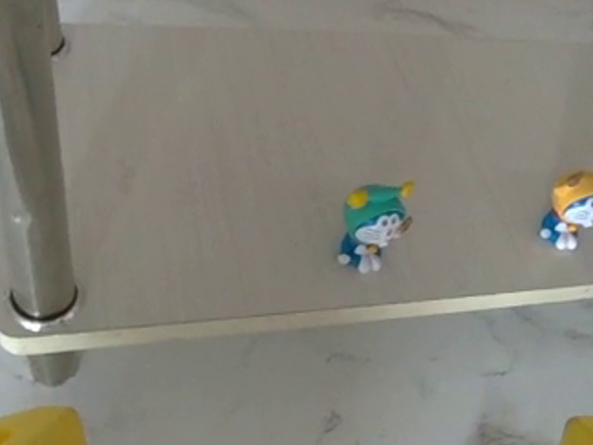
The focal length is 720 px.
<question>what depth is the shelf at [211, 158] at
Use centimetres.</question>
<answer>37.3 cm</answer>
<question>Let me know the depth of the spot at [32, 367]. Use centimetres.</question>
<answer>34.1 cm</answer>
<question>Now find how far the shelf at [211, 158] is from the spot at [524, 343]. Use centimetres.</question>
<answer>21.5 cm</answer>
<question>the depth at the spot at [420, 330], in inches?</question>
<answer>16.3 in</answer>
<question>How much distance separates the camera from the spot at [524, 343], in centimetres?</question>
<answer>42.4 cm</answer>
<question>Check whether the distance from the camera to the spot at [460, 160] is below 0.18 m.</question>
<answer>no</answer>
